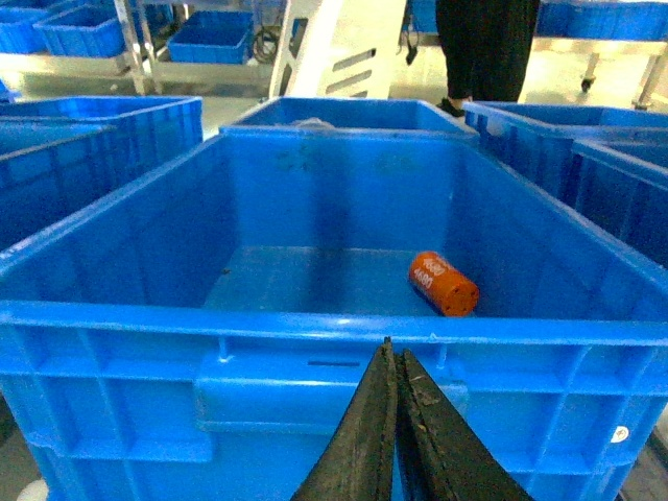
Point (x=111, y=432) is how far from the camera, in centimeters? Looks like 18.7 centimeters.
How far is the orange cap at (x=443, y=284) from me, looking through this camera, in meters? Somewhere near 0.439 meters.
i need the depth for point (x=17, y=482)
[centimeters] 28.4 centimeters, roughly.
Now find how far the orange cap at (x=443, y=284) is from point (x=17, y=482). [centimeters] Looks like 38.1 centimeters.
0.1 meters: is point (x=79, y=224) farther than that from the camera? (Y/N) Y
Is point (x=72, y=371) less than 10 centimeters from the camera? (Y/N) N
